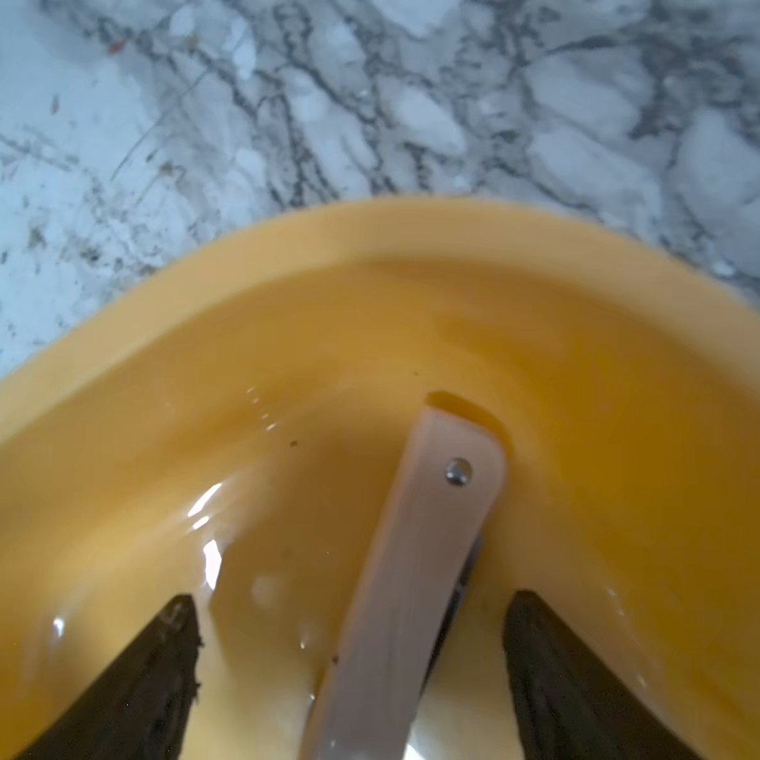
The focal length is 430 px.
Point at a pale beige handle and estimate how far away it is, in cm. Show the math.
Pixel: (437, 510)
Opposite edges: (359, 580), (445, 611)
Size in pixels = √((445 − 359)² + (611 − 580)²) = 91 px
True size ≈ 2.0 cm
Distance = focal length × true size / size in pixels = 430 × 2.0 / 91 = 9.5 cm
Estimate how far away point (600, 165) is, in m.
0.100
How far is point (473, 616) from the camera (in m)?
0.102
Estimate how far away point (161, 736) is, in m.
0.081
